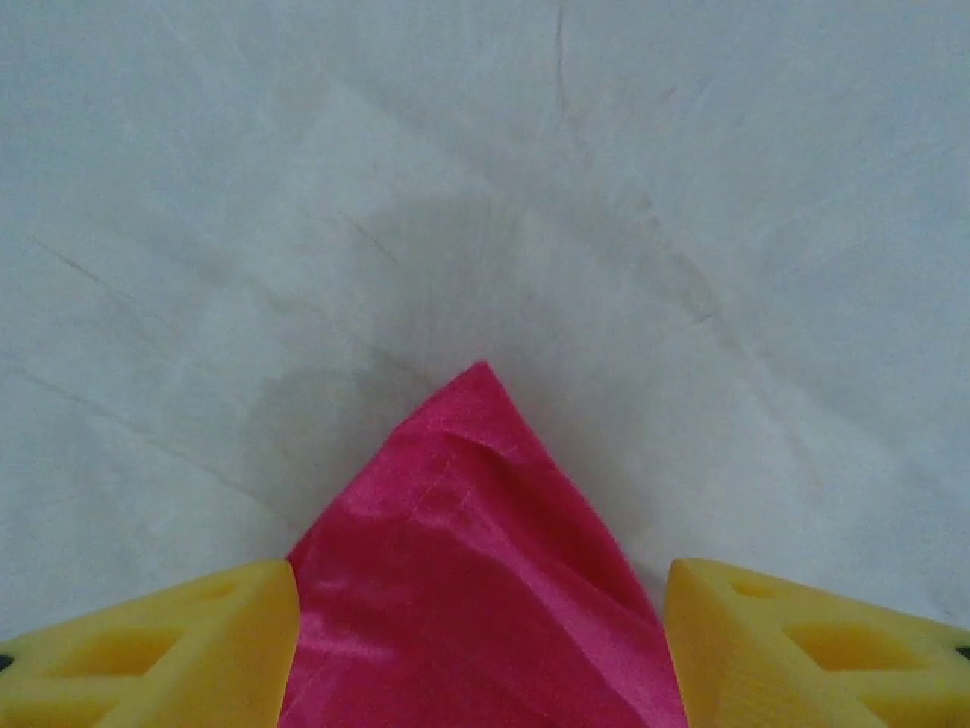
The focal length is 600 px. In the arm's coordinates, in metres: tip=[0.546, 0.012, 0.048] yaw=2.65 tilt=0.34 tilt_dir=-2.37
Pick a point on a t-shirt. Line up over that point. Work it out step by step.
T-shirt: pixel (453, 501)
Spot straight below the gripper: (470, 544)
Offset right in the image ≈ -0.003 m
Offset up in the image ≈ 0.008 m
Image right, in the arm's axes = (cos(yaw), sin(yaw)) = (cos(2.65), sin(2.65)) = (-0.882, 0.472)
Image up, in the arm's axes = (-sin(yaw), cos(yaw)) = (-0.472, -0.882)
Move = offset right × image right + offset up × image up = -0.003 × (-0.882, 0.472) + 0.008 × (-0.472, -0.882) = (-0.001, -0.008) m
Target = tip + move = (0.546, 0.012) + (-0.001, -0.008) = (0.545, 0.004) m
Distance to move = √((-0.001)² + (-0.008)²) = 0.008 m
Already lined up (within 0.02 m)? 0.008 < 0.02, so yes
